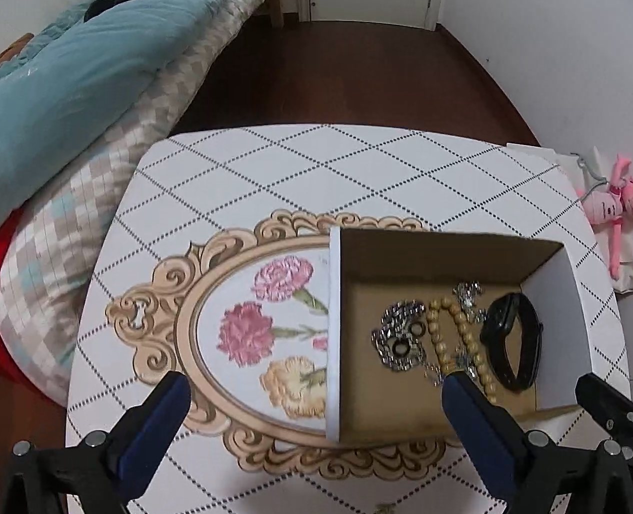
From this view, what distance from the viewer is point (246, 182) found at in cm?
28.8

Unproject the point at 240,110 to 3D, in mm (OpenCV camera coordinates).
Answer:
(-287, -569, 1061)

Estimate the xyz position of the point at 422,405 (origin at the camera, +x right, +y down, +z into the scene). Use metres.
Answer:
(0.075, 0.103, 0.187)

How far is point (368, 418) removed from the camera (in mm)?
185

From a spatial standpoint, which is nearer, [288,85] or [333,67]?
[288,85]

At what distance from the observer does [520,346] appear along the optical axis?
0.665 ft

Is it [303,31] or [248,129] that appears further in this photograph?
[303,31]

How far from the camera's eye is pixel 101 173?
30.3 cm

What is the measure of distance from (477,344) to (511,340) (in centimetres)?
3.5

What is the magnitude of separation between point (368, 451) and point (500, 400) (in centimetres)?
10.9

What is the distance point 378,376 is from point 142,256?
0.743ft

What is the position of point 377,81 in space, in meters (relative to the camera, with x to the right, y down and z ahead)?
(0.265, -0.774, 1.168)

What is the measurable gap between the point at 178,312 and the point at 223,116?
3.396ft

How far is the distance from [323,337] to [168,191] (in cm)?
21.5

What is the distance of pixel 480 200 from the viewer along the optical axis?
10.89 inches

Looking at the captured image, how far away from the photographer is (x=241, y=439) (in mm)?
178

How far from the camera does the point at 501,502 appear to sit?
0.143 m

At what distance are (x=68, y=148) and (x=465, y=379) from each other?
43.6cm

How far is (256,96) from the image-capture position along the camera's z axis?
1106 mm

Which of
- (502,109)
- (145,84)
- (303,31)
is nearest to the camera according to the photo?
(145,84)

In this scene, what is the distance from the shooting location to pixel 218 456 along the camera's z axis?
172mm

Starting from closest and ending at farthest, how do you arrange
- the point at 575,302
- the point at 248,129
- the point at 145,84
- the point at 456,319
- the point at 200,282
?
the point at 575,302, the point at 456,319, the point at 200,282, the point at 248,129, the point at 145,84

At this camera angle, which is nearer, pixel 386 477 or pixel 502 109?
pixel 386 477
